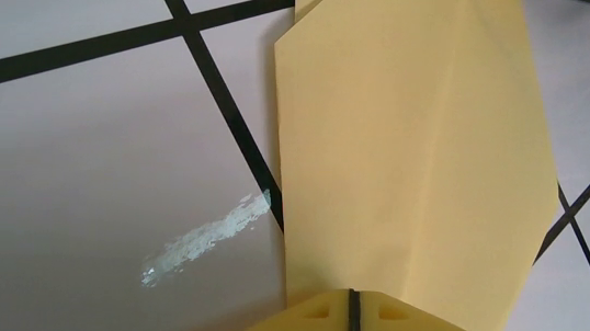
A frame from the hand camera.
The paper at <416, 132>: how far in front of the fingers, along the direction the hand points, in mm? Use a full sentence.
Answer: For the fingertips to be even with the paper at <416, 132>, the arm must advance 45 mm.
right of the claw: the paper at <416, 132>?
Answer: yes
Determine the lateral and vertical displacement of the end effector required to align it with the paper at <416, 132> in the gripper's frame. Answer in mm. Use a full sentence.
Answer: The sideways and vertical offset from the gripper's axis to the paper at <416, 132> is 18 mm right and 24 mm up.
